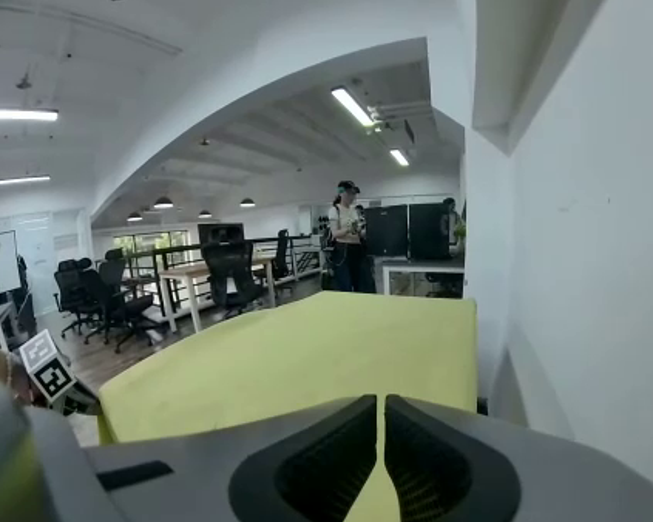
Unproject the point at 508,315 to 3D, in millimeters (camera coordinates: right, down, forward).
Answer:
(775, 230, 795)

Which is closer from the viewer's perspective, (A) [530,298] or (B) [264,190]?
(A) [530,298]

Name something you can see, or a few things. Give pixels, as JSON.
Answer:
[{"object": "cloth", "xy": [304, 369]}]

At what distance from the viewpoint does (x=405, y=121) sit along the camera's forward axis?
12.047 ft

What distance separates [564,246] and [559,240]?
29 millimetres

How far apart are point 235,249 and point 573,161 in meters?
2.612

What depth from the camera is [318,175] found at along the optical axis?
614.2 centimetres

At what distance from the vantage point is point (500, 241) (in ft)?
2.840

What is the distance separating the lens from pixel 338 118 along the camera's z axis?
4633 millimetres

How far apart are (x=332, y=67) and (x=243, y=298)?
7.346ft

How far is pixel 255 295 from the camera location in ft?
8.700

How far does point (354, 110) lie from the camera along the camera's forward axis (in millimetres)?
3300

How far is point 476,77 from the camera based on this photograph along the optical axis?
0.542 metres

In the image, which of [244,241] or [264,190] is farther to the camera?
[264,190]

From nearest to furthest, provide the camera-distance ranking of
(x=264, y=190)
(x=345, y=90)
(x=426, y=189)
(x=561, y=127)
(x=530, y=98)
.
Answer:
(x=561, y=127) < (x=530, y=98) < (x=345, y=90) < (x=426, y=189) < (x=264, y=190)

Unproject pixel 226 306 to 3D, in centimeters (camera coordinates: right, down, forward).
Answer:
(-108.5, 46.7, 249.3)

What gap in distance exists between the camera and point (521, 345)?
1.921 ft

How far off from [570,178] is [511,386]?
74.9 cm
